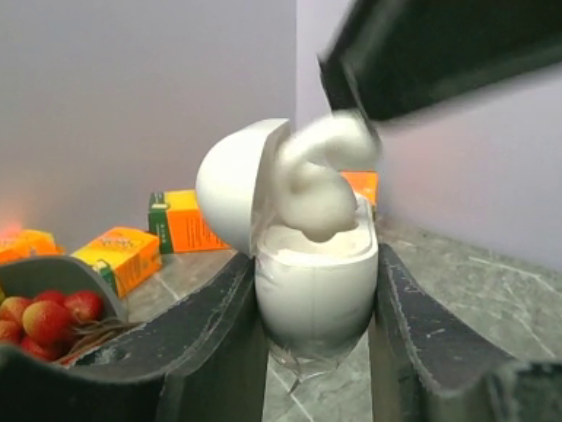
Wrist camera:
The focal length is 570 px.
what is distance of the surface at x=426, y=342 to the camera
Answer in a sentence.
The depth is 8.2 cm.
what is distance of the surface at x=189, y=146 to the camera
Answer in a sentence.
The depth is 91.8 cm.
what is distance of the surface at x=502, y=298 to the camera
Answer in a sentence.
The depth is 70.4 cm.
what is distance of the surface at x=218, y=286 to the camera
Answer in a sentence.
The depth is 11.1 cm.
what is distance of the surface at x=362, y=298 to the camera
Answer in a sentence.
The depth is 10.9 cm.
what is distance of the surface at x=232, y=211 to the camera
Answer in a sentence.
The depth is 10.4 cm.
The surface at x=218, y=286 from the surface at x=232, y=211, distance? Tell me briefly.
About 1.6 cm.
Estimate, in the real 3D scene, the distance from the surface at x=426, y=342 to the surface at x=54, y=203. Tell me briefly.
Around 78.5 cm.
